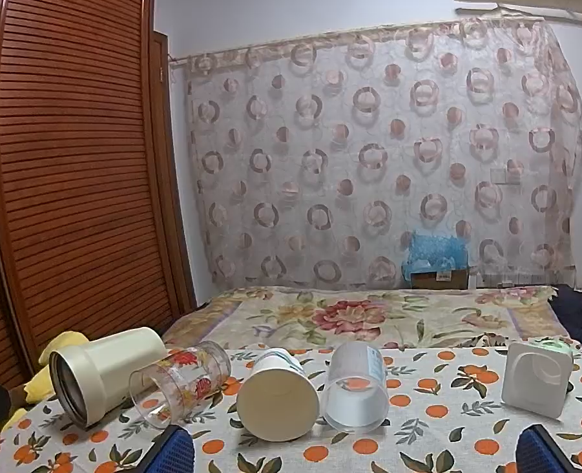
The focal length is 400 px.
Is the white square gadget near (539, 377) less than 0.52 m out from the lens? yes
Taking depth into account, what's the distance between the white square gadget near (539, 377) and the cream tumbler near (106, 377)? 0.43 m
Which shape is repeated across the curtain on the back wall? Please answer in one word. Circles
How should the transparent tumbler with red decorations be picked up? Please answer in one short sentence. Grip it gently around its sides, as it is lying down and could roll or break.
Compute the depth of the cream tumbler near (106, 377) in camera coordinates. 0.38 m
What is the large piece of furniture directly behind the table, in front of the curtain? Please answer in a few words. A bed with a floral cover
